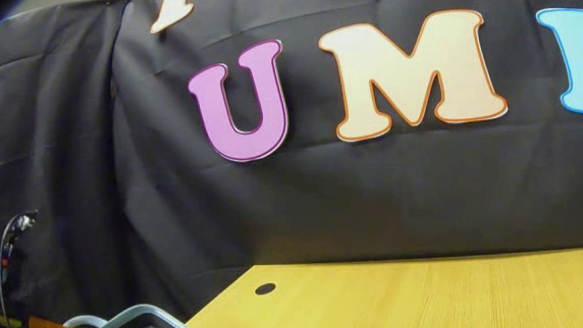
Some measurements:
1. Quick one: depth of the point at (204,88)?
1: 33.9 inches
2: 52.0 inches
1
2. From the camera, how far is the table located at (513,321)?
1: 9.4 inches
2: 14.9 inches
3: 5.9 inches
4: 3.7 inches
2
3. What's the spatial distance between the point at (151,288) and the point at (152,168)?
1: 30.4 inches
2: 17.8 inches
2
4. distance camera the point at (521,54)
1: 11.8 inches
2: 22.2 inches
2
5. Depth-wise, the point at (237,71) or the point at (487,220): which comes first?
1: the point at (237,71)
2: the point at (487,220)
2
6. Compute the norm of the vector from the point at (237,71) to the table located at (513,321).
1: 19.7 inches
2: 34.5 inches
2
